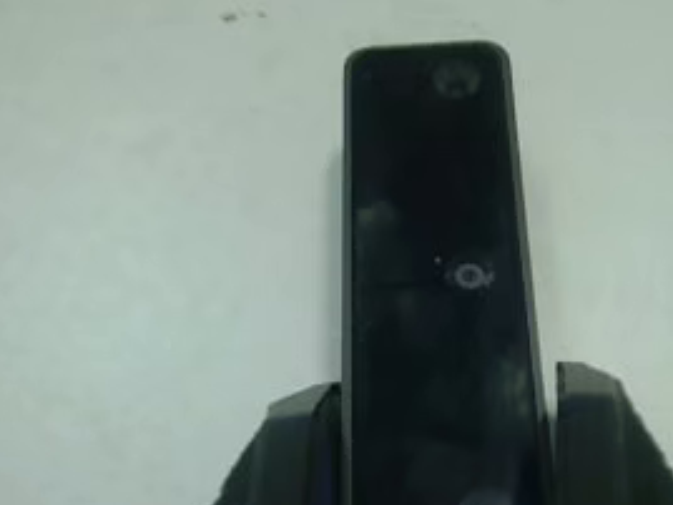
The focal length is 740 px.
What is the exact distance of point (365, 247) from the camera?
0.357 feet

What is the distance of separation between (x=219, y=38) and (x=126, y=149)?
29 millimetres

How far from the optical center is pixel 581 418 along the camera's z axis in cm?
8.8

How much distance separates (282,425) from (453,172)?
0.045 metres

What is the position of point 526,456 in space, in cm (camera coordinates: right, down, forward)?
(2.3, 2.5, 8.8)

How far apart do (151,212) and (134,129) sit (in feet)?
0.059

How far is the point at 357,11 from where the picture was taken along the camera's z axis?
16.0 centimetres

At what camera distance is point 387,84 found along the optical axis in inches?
4.86

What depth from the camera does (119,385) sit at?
12.0 centimetres

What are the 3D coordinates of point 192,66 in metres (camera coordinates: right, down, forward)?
(-0.026, -0.033, 0.154)

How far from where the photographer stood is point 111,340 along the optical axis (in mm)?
125

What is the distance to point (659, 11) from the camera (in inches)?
6.13

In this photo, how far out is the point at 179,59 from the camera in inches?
6.11

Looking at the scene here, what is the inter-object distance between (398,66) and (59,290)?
2.57 inches

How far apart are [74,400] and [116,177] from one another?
1.64 inches

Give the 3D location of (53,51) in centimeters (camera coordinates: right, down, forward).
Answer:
(-5.1, -3.5, 15.8)

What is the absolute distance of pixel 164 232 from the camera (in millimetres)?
135

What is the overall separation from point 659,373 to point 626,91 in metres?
0.058
